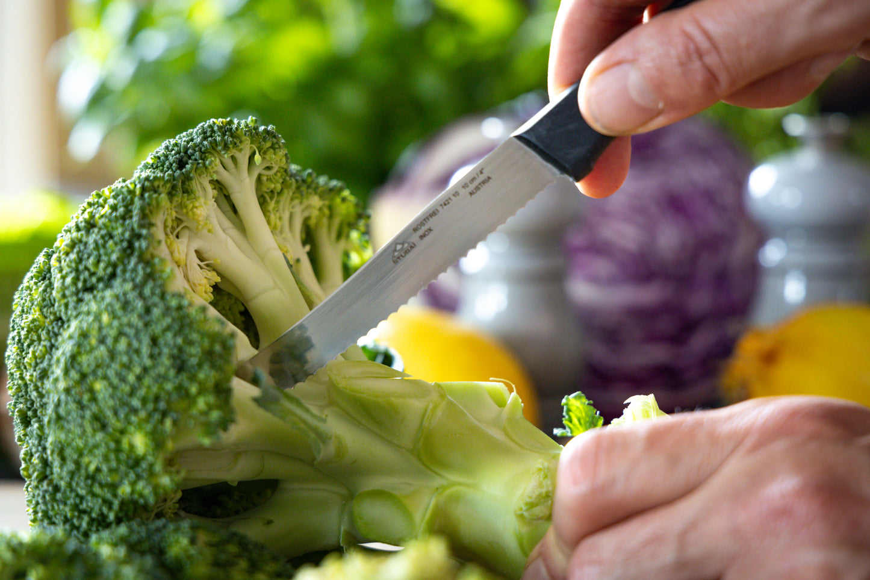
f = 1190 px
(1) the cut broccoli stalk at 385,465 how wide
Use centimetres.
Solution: around 4.5cm
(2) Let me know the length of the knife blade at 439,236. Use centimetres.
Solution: around 11.4cm
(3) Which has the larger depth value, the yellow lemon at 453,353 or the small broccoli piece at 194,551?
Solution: the yellow lemon
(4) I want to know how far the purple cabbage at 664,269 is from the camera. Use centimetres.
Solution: around 57.7cm
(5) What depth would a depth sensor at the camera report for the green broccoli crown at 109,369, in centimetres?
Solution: around 28.1cm
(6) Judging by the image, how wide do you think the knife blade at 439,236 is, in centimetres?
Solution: around 1.7cm
